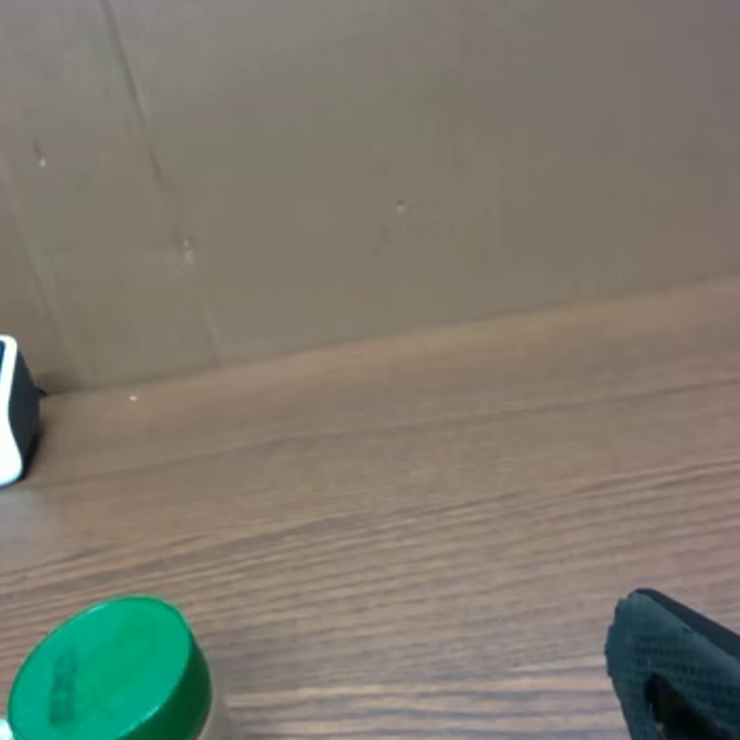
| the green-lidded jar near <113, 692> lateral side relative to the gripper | left |
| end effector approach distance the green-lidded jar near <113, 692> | 87 mm |
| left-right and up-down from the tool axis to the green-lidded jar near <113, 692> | left: 59 mm / down: 118 mm |
